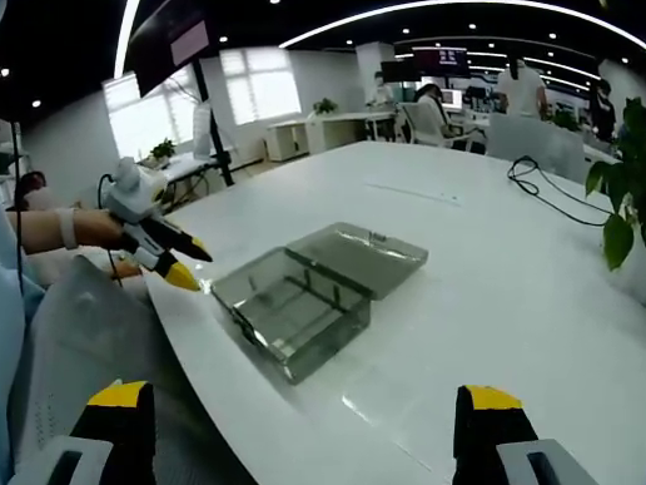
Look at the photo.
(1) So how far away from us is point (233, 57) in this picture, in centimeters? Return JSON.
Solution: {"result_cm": 402.3}
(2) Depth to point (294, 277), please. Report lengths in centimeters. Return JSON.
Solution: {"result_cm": 36.1}
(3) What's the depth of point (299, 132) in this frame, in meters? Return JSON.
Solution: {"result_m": 4.545}
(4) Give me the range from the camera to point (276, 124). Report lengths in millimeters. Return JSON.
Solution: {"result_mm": 4526}
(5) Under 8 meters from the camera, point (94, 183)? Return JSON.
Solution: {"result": true}
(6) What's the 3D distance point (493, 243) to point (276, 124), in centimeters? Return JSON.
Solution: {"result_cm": 482.5}
